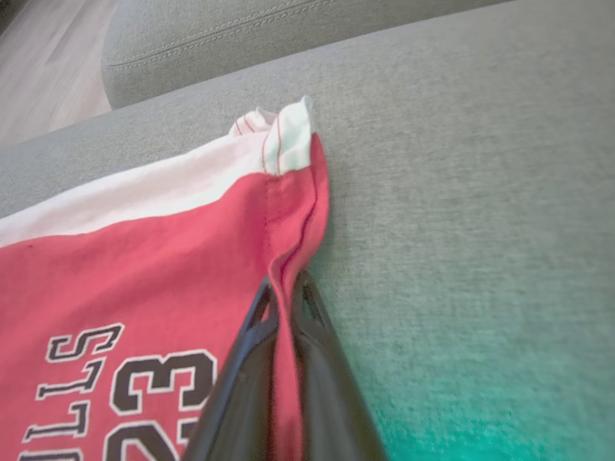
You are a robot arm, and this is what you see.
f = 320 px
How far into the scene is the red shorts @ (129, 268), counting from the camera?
The depth is 4.1 in.
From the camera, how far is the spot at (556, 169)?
4.1 in, roughly.
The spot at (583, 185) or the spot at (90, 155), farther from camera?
That would be the spot at (90, 155).
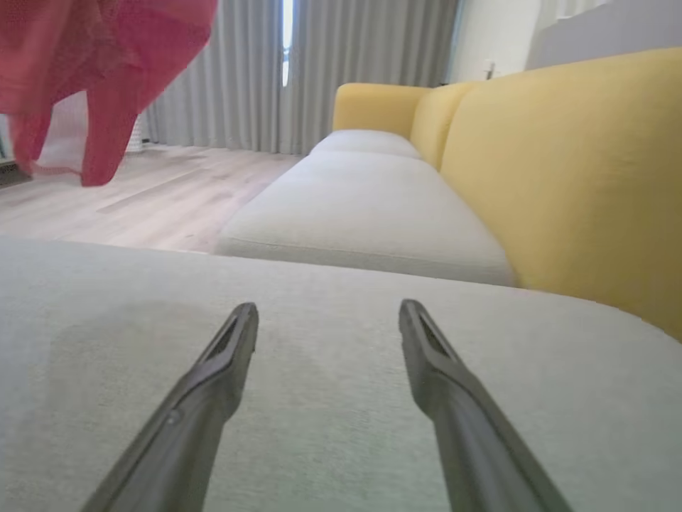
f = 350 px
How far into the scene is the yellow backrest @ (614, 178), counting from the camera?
The depth is 19.5 in.
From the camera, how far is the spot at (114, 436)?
7.3 in, roughly.
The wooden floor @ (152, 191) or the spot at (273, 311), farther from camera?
That would be the wooden floor @ (152, 191).
